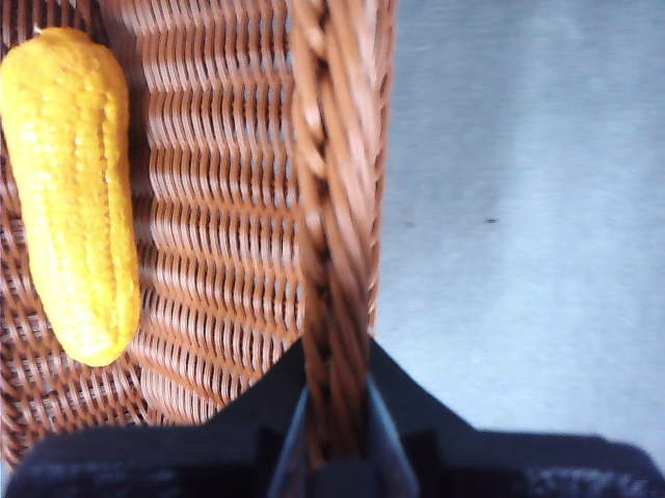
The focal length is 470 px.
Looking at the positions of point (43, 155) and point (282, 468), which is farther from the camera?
point (43, 155)

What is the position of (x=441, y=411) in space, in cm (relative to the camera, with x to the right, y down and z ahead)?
(1.8, 3.0, 8.7)

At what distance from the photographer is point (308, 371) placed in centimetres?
9.8

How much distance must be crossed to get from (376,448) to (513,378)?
0.272 m

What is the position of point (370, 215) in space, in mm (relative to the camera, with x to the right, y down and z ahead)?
(6, -6, 91)

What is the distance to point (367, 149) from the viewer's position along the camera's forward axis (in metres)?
0.088

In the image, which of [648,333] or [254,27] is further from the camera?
[648,333]

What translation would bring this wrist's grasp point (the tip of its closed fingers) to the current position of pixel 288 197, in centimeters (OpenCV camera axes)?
(-1.9, -4.4, 3.8)

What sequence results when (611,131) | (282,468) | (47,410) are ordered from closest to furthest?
(282,468) → (47,410) → (611,131)

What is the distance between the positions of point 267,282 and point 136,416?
4.70 inches

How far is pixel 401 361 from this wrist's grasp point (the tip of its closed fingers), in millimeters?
207

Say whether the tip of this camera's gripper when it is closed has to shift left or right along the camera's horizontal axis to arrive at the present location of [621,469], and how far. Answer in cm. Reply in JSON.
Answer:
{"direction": "right", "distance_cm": 3.3}

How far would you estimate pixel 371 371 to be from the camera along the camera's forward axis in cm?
10.0

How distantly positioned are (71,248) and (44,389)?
0.084 metres

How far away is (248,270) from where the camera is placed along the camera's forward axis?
0.187 meters

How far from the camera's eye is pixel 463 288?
318 mm

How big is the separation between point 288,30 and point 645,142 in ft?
0.805

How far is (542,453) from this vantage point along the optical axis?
5.6 cm

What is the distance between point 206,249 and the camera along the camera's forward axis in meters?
0.197

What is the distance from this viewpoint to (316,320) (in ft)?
0.313

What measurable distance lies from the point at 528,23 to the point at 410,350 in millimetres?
225

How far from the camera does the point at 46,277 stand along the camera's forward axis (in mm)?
195

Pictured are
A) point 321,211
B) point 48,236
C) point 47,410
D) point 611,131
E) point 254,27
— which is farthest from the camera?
point 611,131

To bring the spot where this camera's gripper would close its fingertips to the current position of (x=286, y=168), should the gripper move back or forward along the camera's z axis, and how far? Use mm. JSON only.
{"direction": "forward", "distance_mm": 37}

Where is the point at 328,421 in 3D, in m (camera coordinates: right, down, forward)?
(-0.002, 0.036, 0.098)

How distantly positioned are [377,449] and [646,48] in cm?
31.7

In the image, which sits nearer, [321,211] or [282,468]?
[282,468]
